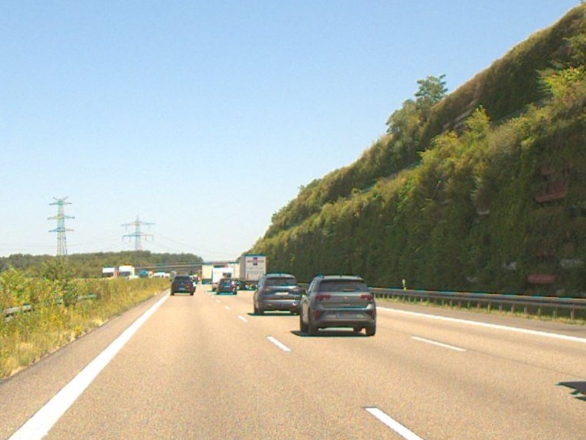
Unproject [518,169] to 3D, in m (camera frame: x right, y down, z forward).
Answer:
(11.54, -2.44, 65.01)

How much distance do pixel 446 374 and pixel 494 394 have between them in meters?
3.11

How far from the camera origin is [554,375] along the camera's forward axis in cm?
1931

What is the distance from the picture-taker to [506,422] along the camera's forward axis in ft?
43.3

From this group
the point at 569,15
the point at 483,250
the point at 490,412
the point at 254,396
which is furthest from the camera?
the point at 569,15

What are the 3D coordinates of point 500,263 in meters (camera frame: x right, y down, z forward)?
(10.75, 2.17, 65.65)

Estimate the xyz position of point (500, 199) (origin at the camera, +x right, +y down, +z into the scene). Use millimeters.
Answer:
(11150, -1011, 68138)

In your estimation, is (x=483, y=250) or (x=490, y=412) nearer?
(x=490, y=412)

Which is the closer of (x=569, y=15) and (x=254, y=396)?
(x=254, y=396)

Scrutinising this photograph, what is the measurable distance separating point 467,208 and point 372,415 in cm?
6124

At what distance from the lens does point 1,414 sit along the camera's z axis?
1362cm

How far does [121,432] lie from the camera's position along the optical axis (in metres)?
12.2

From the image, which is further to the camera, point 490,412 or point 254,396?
point 254,396

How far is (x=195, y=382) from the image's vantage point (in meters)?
18.0

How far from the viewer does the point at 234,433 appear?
12181mm

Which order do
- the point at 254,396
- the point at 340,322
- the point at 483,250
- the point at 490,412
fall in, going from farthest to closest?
the point at 483,250
the point at 340,322
the point at 254,396
the point at 490,412

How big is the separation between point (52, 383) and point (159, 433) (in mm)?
5843

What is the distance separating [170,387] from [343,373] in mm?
3922

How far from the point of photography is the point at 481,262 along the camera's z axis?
225 ft

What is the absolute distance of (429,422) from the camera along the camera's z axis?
13352 mm

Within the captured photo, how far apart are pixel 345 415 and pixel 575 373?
22.8 feet

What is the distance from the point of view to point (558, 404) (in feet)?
49.7

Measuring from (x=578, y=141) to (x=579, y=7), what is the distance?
83.5 ft
